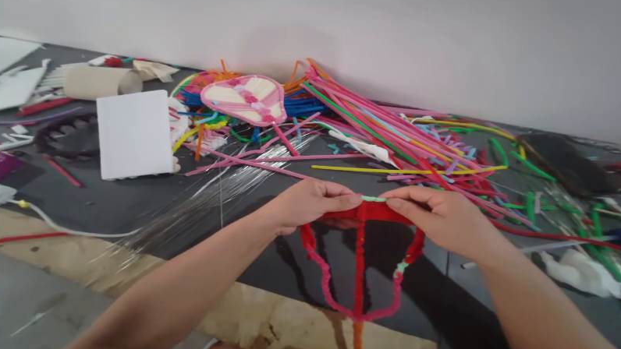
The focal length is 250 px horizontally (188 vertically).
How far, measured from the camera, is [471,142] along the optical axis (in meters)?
0.483

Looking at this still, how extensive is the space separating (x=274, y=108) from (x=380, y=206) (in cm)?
29.3

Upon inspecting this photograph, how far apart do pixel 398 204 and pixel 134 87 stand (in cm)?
58.2

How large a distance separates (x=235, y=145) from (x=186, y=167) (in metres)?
0.097

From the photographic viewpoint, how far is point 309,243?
0.298 meters

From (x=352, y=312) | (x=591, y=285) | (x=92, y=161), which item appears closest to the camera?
(x=352, y=312)

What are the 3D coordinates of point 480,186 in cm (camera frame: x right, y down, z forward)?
(26.3, 2.3, 40.8)

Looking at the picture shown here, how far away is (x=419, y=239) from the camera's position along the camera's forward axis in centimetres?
30.0

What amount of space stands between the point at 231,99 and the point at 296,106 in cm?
12.3

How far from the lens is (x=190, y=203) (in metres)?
0.355

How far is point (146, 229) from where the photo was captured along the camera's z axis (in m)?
0.331

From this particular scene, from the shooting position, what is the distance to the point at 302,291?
30.7 cm

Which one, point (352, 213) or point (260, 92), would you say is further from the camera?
point (260, 92)

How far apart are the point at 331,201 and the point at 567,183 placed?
1.367 ft

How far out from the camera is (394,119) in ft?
1.470

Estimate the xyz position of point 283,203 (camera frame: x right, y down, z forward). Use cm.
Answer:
(-3.2, 4.3, 28.0)

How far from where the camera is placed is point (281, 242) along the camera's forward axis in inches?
13.40

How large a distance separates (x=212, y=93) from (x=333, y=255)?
409 mm

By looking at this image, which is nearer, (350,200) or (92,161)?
(350,200)

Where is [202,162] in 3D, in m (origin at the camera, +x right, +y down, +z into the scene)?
(-0.187, -0.028, 0.411)

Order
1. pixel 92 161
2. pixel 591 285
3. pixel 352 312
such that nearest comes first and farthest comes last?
pixel 352 312
pixel 591 285
pixel 92 161

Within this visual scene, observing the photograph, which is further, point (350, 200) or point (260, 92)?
point (260, 92)

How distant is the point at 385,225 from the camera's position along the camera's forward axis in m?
0.347
